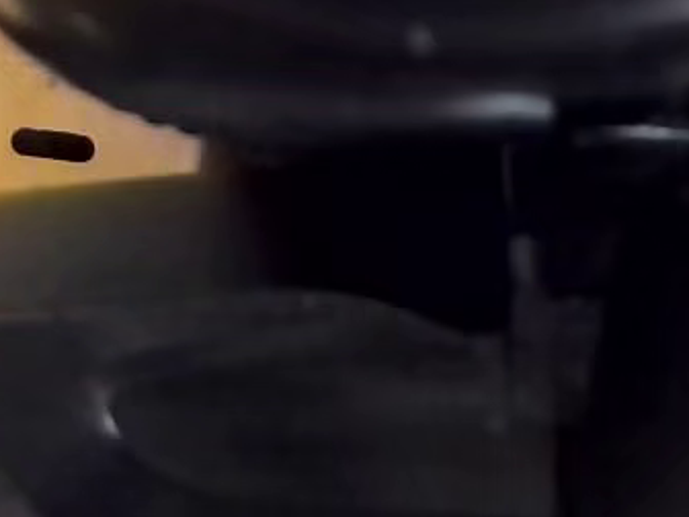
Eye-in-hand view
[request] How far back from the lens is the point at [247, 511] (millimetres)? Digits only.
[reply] 126
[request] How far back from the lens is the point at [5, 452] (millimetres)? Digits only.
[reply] 133
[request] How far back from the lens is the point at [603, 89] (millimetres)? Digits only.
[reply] 51
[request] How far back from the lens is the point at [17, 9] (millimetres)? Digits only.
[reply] 64
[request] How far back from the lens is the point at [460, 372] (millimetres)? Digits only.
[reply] 90
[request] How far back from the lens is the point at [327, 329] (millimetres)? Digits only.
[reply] 92
